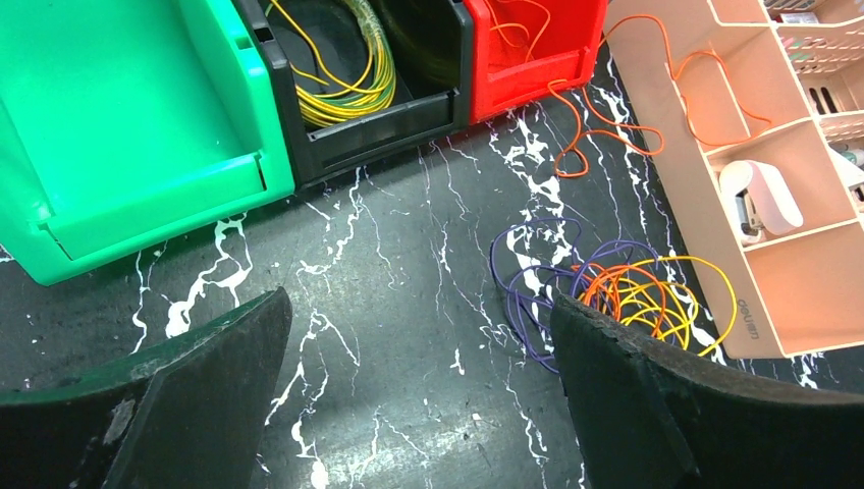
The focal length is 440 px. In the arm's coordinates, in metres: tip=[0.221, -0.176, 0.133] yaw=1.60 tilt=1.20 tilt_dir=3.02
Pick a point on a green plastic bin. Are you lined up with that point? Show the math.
Green plastic bin: at (145, 153)
Going straight down, the gripper lands at: (347, 334)
Gap right in the picture ≈ -0.118 m
Gap up in the picture ≈ 0.093 m
Picture right, in the arm's axes = (cos(yaw), sin(yaw)) = (cos(1.60), sin(1.60)) = (-0.029, 1.000)
Picture up, in the arm's axes = (-sin(yaw), cos(yaw)) = (-1.000, -0.029)
Move = gap right × picture right + gap up × picture up = -0.118 × (-0.029, 1.000) + 0.093 × (-1.000, -0.029) = (-0.090, -0.121) m
Goal = tip + move = (0.221, -0.176) + (-0.090, -0.121) = (0.131, -0.297) m
Length of the move = √((-0.090)² + (-0.121)²) = 0.151 m
Lined up (within 0.02 m)? 0.151 ≥ 0.02, so no
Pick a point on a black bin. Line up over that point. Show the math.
Black bin: at (427, 24)
Going straight down, the gripper lands at: (347, 334)
Gap right in the picture ≈ 0.028 m
Gap up in the picture ≈ 0.181 m
Picture right, in the arm's axes = (cos(yaw), sin(yaw)) = (cos(1.60), sin(1.60)) = (-0.029, 1.000)
Picture up, in the arm's axes = (-sin(yaw), cos(yaw)) = (-1.000, -0.029)
Move = gap right × picture right + gap up × picture up = 0.028 × (-0.029, 1.000) + 0.181 × (-1.000, -0.029) = (-0.182, 0.023) m
Goal = tip + move = (0.221, -0.176) + (-0.182, 0.023) = (0.039, -0.153) m
Length of the move = √((-0.182)² + 0.023²) = 0.183 m
Lined up to begin with (within 0.02 m)? 0.183 ≥ 0.02, so no
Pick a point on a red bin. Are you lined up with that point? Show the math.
Red bin: at (514, 75)
Going straight down, the gripper lands at: (347, 334)
Gap right in the picture ≈ 0.091 m
Gap up in the picture ≈ 0.166 m
Picture right, in the arm's axes = (cos(yaw), sin(yaw)) = (cos(1.60), sin(1.60)) = (-0.029, 1.000)
Picture up, in the arm's axes = (-sin(yaw), cos(yaw)) = (-1.000, -0.029)
Move = gap right × picture right + gap up × picture up = 0.091 × (-0.029, 1.000) + 0.166 × (-1.000, -0.029) = (-0.169, 0.086) m
Goal = tip + move = (0.221, -0.176) + (-0.169, 0.086) = (0.052, -0.090) m
Length of the move = √((-0.169)² + 0.086²) = 0.190 m
Lined up (within 0.02 m)? 0.190 ≥ 0.02, so no
